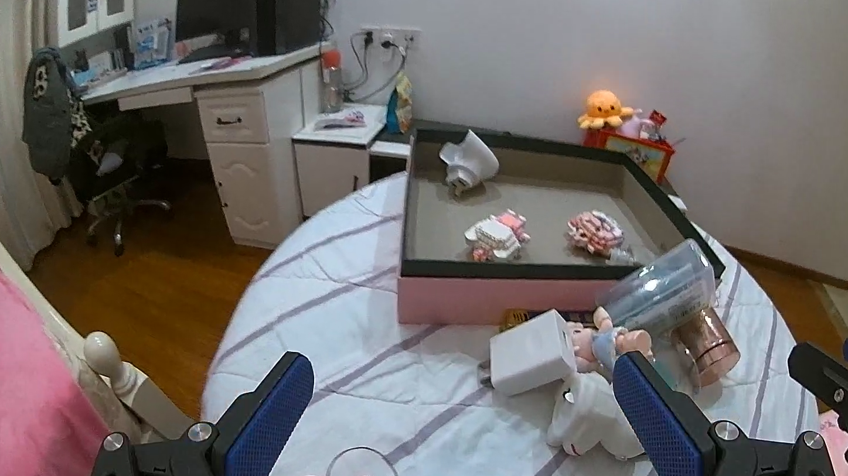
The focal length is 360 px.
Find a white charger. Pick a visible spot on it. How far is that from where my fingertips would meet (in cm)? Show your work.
Where the fingertips would meet: at (459, 344), depth: about 13.1 cm
White charger: at (531, 352), depth: about 20.9 cm
Ahead = object depth - fingertip depth = 20.9 - 13.1 = 7.8 cm
Right of the fingertips: about 4.3 cm
Down from the fingertips: about 2.7 cm
Straight-line distance = sqrt(ahead^2 + right^2 + down^2) = sqrt(7.8^2 + 4.3^2 + 2.7^2) = 9.3 cm
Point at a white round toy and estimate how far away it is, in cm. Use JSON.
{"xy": [586, 418], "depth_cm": 16.8}
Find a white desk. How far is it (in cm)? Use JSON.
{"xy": [235, 98], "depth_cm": 91.0}
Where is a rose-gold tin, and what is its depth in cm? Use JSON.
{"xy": [707, 338], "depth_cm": 22.6}
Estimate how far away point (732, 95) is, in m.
1.167
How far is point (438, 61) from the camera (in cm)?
131.0
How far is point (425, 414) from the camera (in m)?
0.202
